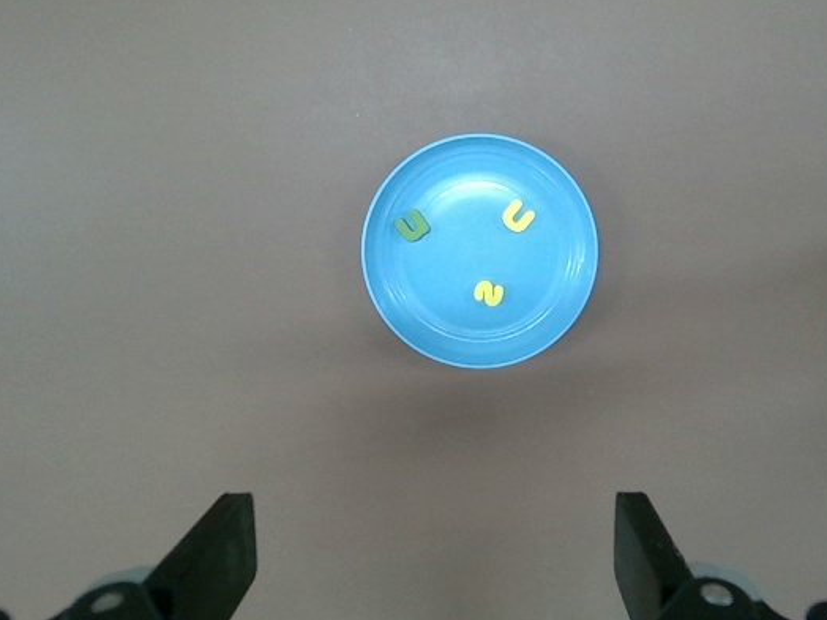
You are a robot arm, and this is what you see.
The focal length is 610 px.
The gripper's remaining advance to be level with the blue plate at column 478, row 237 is 0.370 m.
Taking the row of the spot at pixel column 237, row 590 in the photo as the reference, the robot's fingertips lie above it.
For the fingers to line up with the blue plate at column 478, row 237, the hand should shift 0.013 m right.
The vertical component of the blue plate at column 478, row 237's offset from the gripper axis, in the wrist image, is 0.063 m up.
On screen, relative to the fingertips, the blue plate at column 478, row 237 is higher.
